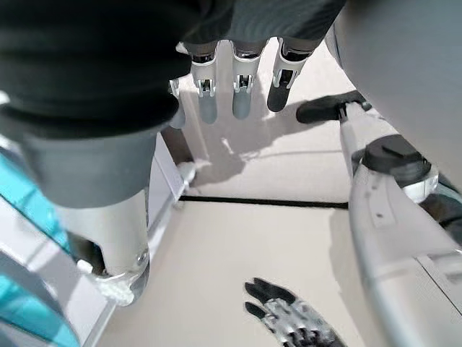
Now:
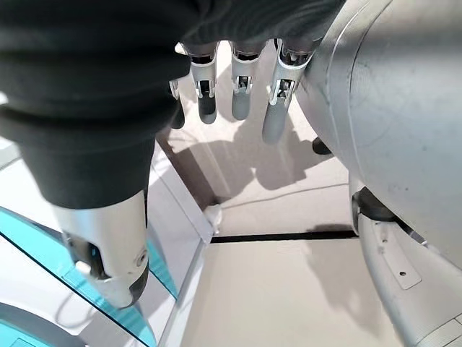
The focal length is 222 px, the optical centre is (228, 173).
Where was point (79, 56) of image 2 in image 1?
on the gripper
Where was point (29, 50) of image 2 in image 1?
on the gripper
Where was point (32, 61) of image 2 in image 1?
on the gripper
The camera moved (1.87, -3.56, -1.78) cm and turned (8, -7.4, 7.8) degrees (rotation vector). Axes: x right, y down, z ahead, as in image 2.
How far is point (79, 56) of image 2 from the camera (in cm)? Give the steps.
Match in image 1: it moves with the camera, so can't triangulate
Estimated depth ≈ 4.3 cm
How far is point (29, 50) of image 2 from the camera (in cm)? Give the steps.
Match in image 1: it moves with the camera, so can't triangulate
Estimated depth ≈ 4.1 cm
